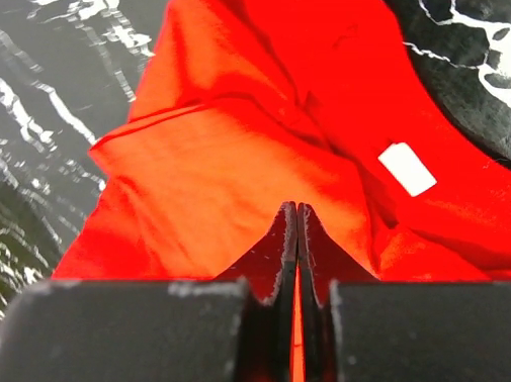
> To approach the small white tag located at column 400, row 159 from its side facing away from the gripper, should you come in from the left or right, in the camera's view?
Right.
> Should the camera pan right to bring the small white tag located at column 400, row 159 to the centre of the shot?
Yes.
